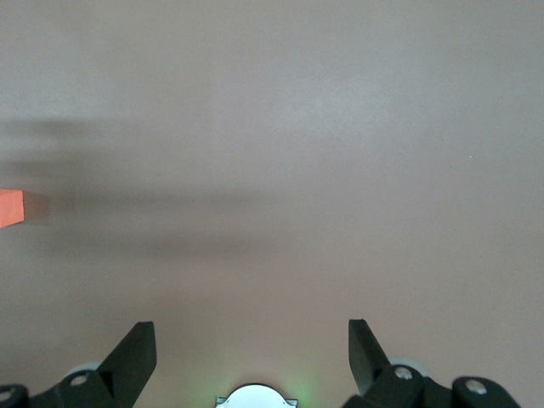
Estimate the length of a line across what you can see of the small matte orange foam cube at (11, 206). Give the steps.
Actual size ≈ 6.9 cm
Edges: (11, 190), (11, 224)
Apparent size = 224 − 190 = 34 px
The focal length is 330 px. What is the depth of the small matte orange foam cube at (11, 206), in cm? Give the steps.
Distance = focal length × actual size / apparent size = 330 × 6.9 / 34 = 67.0 cm
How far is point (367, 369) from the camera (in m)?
0.119
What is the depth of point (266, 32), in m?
0.598
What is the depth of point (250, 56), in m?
0.607
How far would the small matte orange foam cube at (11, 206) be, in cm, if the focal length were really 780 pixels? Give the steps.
Distance = focal length × actual size / apparent size = 780 × 6.9 / 34 = 158.3 cm
